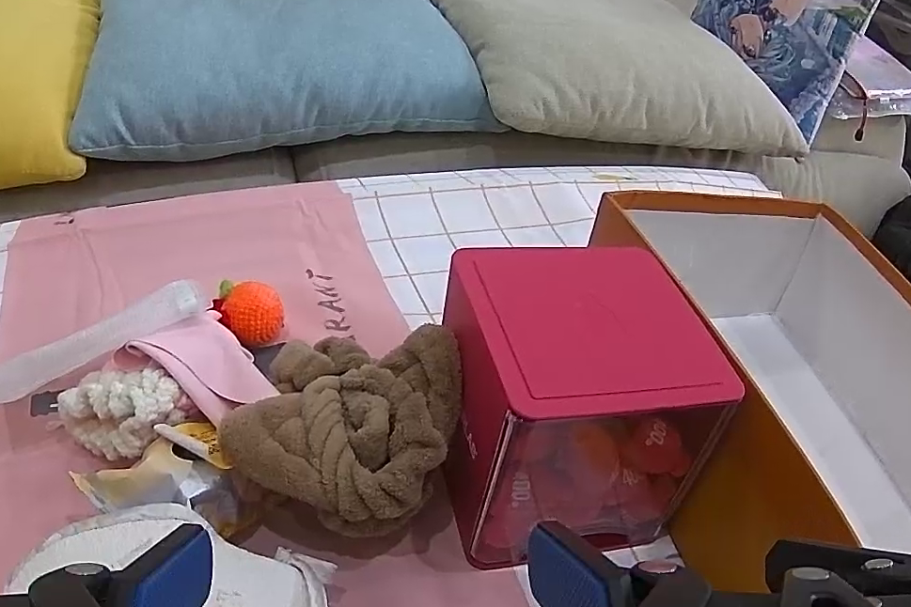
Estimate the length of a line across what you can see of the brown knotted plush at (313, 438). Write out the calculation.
Actual span ≈ 11.0 cm
Opposite edges: (226, 449), (458, 422)
Span in pixels = √((458 − 226)² + (449 − 422)²) = 234 px
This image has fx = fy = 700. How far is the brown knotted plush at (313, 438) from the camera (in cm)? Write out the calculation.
Distance = focal length × actual span ÷ span in pixels = 700 × 11.0 ÷ 234 = 32.9 cm
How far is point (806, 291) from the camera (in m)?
0.481
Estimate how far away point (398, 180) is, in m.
0.615
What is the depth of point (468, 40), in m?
0.712
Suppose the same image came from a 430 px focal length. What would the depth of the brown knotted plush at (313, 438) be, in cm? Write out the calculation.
Distance = focal length × actual span ÷ span in pixels = 430 × 11.0 ÷ 234 = 20.2 cm
